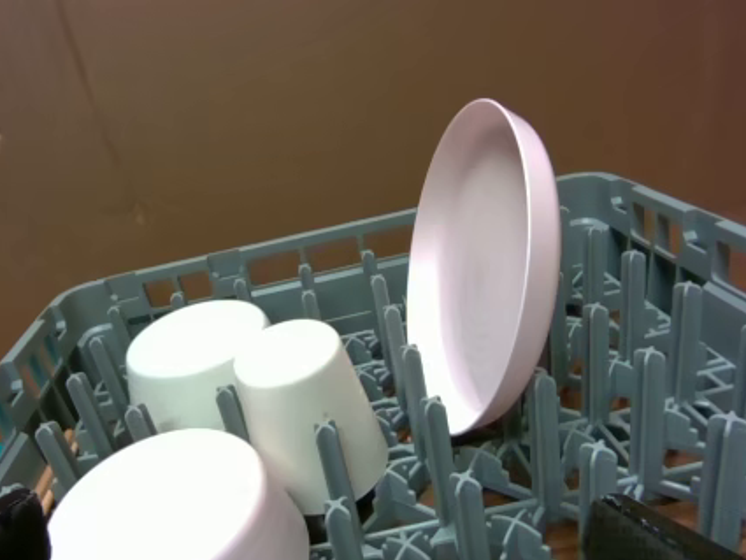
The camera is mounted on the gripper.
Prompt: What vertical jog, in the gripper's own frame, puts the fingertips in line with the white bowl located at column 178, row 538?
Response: down 9.6 cm

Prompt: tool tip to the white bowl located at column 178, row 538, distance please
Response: 14.1 cm

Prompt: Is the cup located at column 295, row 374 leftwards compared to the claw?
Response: yes

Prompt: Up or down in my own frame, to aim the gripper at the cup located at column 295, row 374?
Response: down

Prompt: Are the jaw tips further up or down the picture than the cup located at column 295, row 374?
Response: down

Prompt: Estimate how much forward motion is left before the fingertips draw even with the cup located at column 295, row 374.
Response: 16.2 cm

